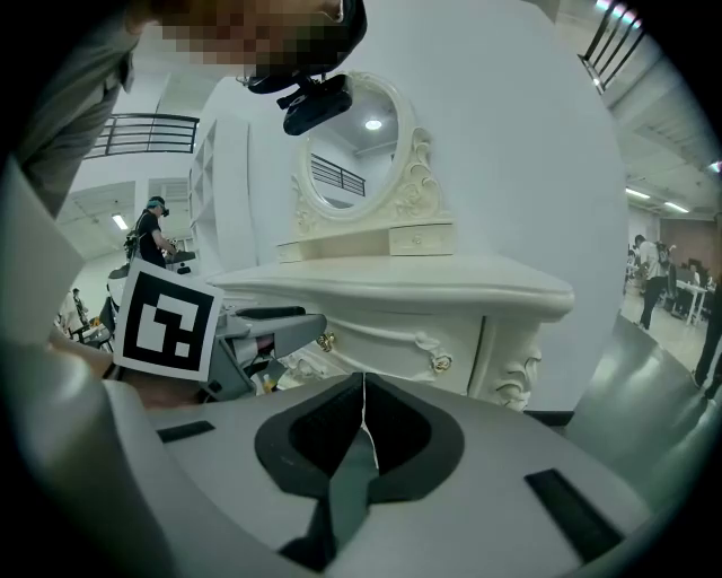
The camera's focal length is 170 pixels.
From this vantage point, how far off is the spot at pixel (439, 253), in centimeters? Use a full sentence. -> The spot at pixel (439, 253) appears at a camera distance of 40.2 centimeters.
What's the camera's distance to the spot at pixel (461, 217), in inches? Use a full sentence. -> In this image, the depth of the spot at pixel (461, 217) is roughly 18.0 inches.
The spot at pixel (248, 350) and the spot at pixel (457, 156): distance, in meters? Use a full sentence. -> The direct distance between the spot at pixel (248, 350) and the spot at pixel (457, 156) works out to 0.668 meters.
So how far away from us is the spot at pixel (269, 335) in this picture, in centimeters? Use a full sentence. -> The z-distance from the camera to the spot at pixel (269, 335) is 14.2 centimeters.
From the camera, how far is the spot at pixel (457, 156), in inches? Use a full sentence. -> The range from the camera to the spot at pixel (457, 156) is 16.2 inches.
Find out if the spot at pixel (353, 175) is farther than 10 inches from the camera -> Yep
